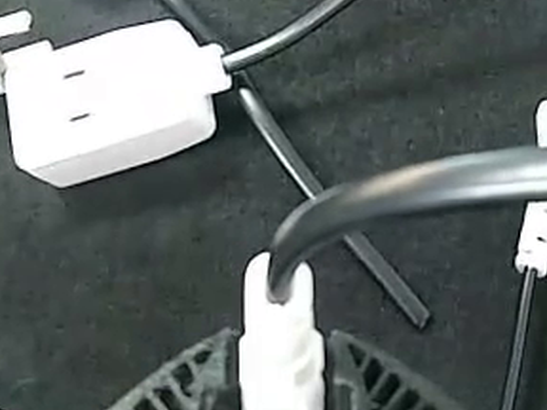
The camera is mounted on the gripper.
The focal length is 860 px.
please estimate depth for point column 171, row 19 25.0 centimetres
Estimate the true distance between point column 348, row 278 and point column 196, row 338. 4.1 centimetres
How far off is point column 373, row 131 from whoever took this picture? 22.5 centimetres
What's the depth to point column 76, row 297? 22.7 centimetres
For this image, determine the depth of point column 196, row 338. 21.6 centimetres
